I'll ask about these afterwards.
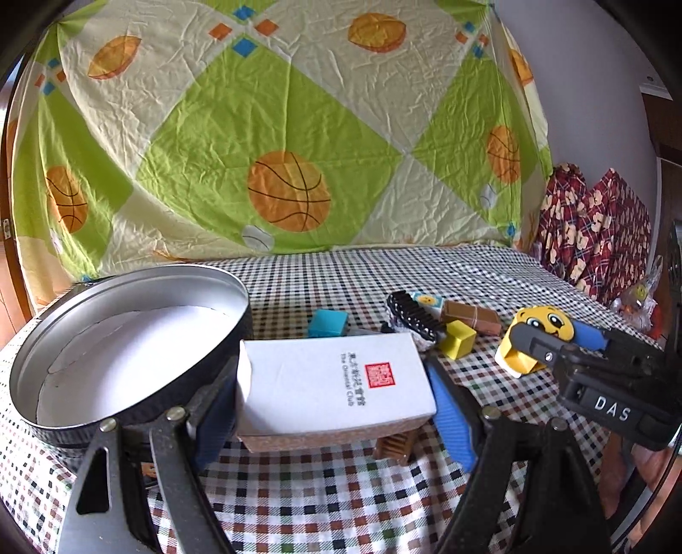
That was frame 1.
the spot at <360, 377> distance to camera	3.8 inches
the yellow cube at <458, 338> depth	8.9 inches
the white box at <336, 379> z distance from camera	3.7 inches
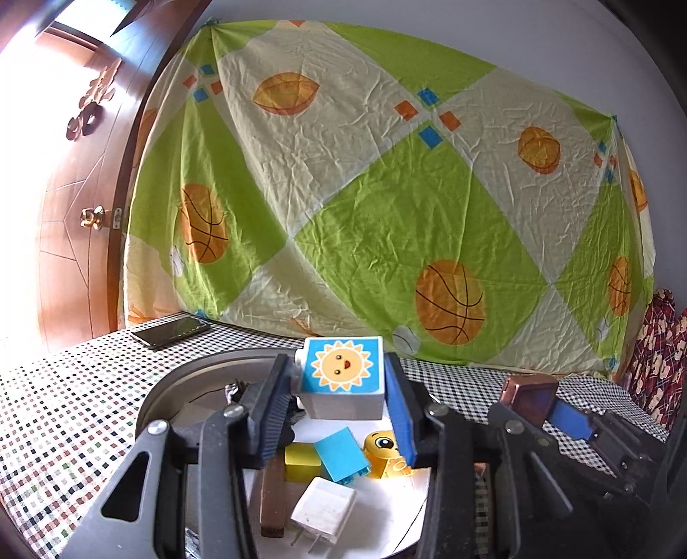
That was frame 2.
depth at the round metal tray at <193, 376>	9.0 inches
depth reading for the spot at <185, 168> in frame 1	14.9 inches
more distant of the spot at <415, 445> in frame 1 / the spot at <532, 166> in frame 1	The spot at <532, 166> in frame 1
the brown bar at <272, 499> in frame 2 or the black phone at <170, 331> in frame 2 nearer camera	The brown bar
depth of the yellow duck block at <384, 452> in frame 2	7.6 inches
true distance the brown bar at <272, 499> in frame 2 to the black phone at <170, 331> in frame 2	15.3 inches
